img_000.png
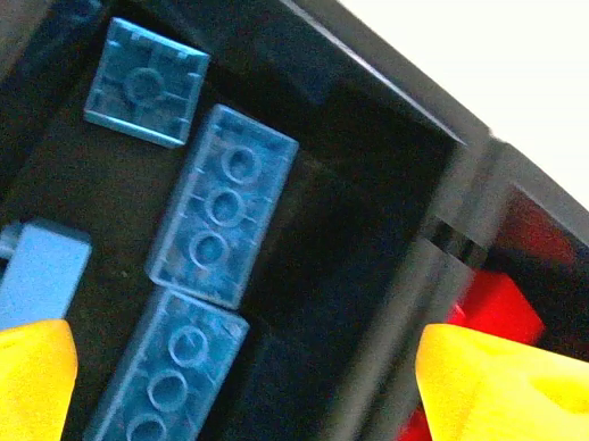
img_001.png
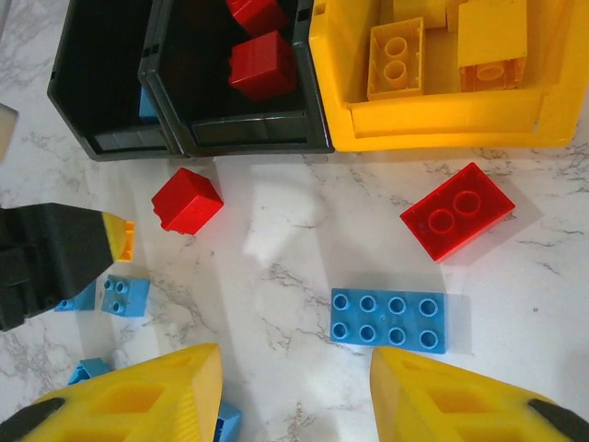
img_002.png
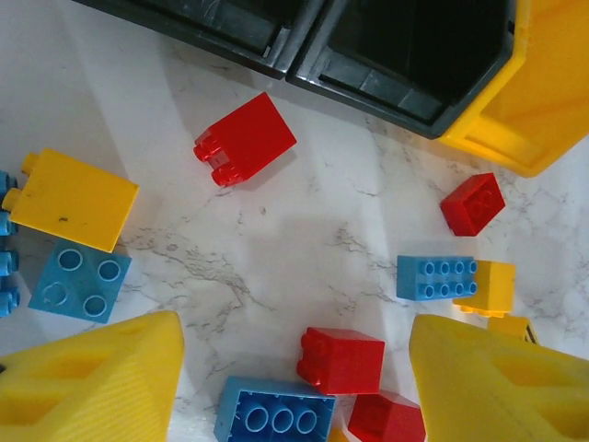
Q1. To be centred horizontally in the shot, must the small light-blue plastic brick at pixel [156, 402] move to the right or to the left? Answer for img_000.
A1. Right.

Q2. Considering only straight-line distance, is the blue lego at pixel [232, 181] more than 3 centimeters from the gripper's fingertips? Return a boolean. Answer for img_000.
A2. True

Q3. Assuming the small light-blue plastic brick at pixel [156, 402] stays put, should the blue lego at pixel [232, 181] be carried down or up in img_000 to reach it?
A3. Down.

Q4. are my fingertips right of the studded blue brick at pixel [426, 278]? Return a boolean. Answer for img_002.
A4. False

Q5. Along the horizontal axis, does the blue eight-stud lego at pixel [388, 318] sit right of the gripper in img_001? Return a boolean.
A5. True

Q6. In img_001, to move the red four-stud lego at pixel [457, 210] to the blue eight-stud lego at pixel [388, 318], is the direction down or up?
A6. Down.

